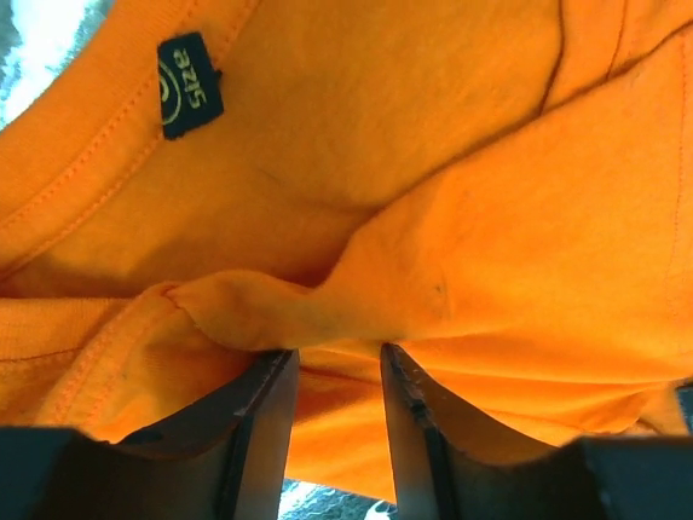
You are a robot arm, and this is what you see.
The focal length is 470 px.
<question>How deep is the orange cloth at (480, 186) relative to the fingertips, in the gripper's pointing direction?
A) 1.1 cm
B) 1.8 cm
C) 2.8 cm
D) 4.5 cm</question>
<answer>C</answer>
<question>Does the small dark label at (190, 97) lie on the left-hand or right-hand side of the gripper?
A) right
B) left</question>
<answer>B</answer>
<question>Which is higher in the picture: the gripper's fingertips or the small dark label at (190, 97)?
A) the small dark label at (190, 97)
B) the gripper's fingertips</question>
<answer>A</answer>
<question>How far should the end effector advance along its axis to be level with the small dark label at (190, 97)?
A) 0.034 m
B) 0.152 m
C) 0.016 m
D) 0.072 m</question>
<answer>C</answer>
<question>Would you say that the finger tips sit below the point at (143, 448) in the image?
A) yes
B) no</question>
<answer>B</answer>
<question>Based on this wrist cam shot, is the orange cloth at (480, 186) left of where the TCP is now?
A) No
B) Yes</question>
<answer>A</answer>
